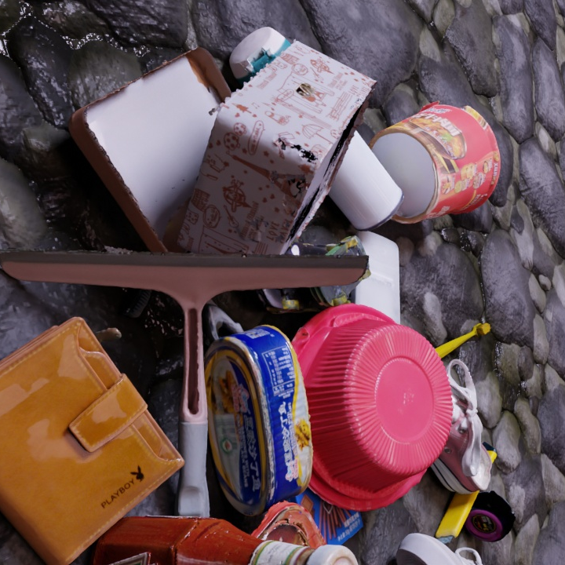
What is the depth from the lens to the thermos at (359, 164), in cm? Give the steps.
Opposite edges: (244, 38), (389, 220)
Real size across the view ≈ 23.7 cm
Apparent size = √((389 − 244)² + (220 − 38)²) = 233 px
Focal length ≈ 720 px
Depth = focal length × real size ÷ apparent size = 720 × 23.7 ÷ 233 = 73.2 cm
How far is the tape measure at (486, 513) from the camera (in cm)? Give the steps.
Opposite edges: (499, 495), (480, 539)
Real size across the view ≈ 5.8 cm
Apparent size = √((499 − 480)² + (539 − 495)²) = 48 px
Depth = focal length × real size ÷ apparent size = 720 × 5.8 ÷ 48 = 87.0 cm
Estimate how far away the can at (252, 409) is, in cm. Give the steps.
Opposite edges: (235, 334), (264, 511)
Real size across the view ≈ 14.6 cm
Apparent size = √((264 − 235)² + (511 − 334)²) = 179 px
Depth = focal length × real size ÷ apparent size = 720 × 14.6 ÷ 179 = 58.7 cm
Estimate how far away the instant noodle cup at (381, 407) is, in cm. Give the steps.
Opposite edges: (364, 305), (364, 511)
Real size across the view ≈ 18.9 cm
Apparent size = 511 − 305 = 206 px
Depth = focal length × real size ÷ apparent size = 720 × 18.9 ÷ 206 = 66.1 cm
